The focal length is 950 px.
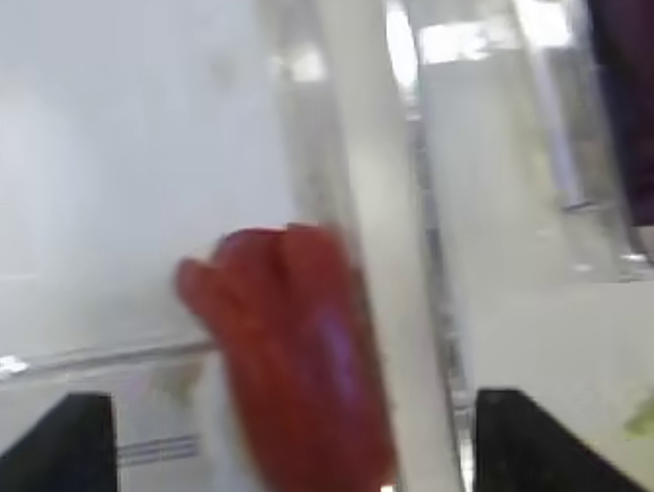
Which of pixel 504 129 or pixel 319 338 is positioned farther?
pixel 504 129

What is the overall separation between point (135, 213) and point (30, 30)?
0.062 m

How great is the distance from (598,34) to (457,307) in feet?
0.288

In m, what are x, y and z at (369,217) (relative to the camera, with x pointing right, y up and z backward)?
(0.013, 0.008, -0.284)

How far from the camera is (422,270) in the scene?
0.287 meters

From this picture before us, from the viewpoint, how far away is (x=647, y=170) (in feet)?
0.912

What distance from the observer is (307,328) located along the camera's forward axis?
0.765 feet

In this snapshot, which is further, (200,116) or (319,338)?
(200,116)

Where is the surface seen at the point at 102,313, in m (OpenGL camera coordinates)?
(-0.068, -0.020, -0.287)

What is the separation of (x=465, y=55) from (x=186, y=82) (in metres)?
0.083

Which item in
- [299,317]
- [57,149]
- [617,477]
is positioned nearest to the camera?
[617,477]

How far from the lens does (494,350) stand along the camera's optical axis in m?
0.292

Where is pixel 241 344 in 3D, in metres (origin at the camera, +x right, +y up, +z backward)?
(-0.021, -0.024, -0.233)

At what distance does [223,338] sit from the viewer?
0.235 metres

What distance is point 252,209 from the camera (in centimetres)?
28.7

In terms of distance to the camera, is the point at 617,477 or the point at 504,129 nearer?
the point at 617,477

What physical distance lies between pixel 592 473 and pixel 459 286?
194 millimetres

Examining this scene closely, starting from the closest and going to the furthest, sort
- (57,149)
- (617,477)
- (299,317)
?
(617,477), (299,317), (57,149)

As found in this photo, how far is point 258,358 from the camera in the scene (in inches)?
9.13

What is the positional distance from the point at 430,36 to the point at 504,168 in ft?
0.148

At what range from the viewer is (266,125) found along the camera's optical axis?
0.936 feet

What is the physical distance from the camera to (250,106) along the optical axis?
0.285 meters

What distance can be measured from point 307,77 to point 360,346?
0.285 feet
